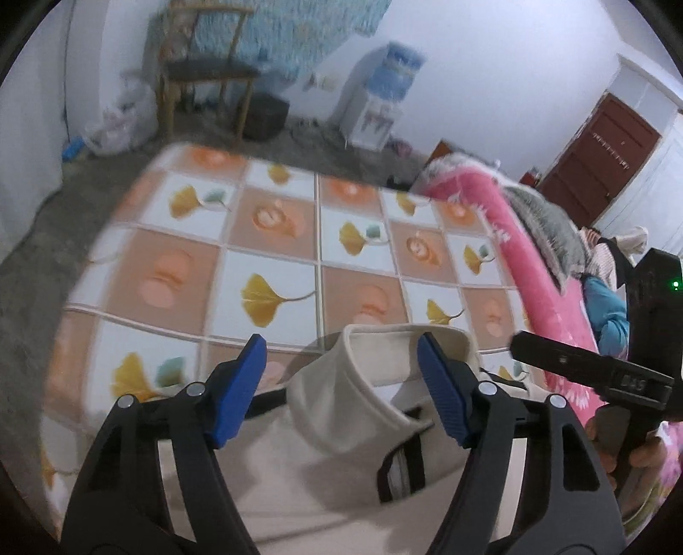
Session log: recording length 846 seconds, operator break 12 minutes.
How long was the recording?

846 seconds

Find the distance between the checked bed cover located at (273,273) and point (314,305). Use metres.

about 0.049 m

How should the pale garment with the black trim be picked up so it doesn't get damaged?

Grip the fabric gently and lift it slowly so it doesn't stretch or snag.

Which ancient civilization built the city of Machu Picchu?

Machu Picchu was built by the Inca.

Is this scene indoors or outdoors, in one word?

Indoors

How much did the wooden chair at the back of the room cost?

I can't tell what the chair cost from a photo.

